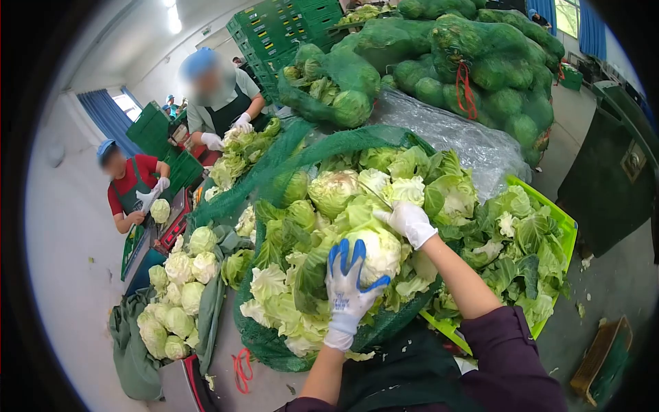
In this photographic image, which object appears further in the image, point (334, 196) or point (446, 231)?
point (334, 196)

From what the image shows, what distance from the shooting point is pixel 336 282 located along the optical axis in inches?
14.98

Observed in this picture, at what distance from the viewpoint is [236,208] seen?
0.841m

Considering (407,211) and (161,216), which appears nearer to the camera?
(407,211)

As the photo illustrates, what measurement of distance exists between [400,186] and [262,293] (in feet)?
1.529

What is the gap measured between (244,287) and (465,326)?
58.2 centimetres

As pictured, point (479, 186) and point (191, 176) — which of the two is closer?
point (479, 186)

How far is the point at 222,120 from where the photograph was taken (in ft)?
3.175

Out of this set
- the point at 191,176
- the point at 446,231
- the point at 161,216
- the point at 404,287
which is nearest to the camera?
the point at 446,231

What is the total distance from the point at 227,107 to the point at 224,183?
1.541 feet

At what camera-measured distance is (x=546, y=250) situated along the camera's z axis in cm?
38.2

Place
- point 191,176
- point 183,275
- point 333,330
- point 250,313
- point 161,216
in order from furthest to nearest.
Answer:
point 191,176 > point 161,216 > point 183,275 > point 250,313 > point 333,330

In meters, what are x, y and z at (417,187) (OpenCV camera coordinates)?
(0.174, -0.074, 0.506)

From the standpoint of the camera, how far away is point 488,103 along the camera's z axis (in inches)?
23.48

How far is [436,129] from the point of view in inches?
28.00

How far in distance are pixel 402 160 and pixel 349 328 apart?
0.420 m

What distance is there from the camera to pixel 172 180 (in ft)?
5.818

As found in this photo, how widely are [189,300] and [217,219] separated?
0.412 metres

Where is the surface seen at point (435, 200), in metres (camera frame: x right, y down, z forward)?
(0.199, -0.038, 0.450)

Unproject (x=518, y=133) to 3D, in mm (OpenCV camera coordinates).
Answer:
(625, -305, 538)

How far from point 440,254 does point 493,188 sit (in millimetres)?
368

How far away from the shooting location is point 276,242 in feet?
1.936

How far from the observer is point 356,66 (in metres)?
0.689
